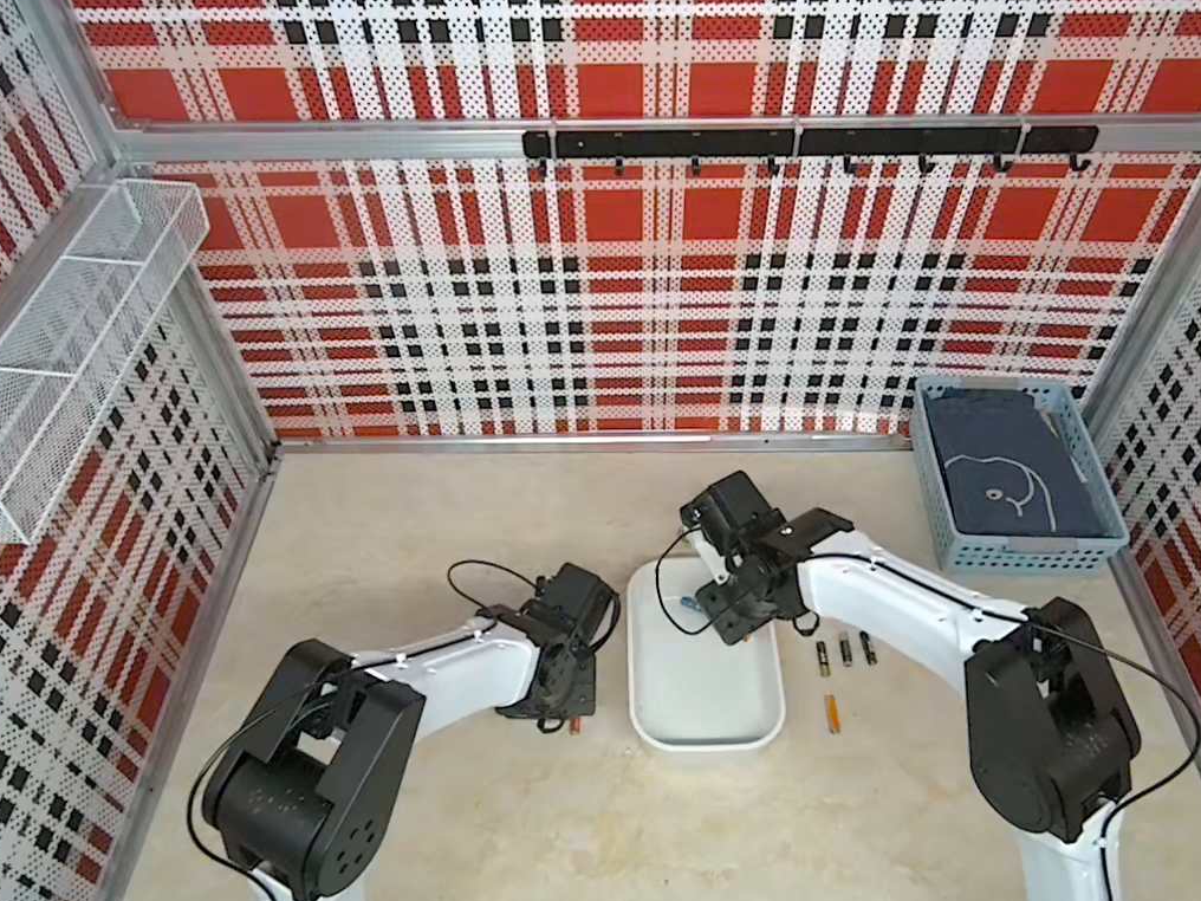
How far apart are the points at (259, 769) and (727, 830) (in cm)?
51.7
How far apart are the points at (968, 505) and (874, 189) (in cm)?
38.9
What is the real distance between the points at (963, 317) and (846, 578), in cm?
63.4
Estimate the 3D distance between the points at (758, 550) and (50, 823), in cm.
72.1
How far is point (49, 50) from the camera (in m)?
0.824
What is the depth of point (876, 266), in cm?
107.9
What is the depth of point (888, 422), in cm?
127.9
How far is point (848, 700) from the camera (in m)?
0.992
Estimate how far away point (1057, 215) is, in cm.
101.7
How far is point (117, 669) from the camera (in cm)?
94.2
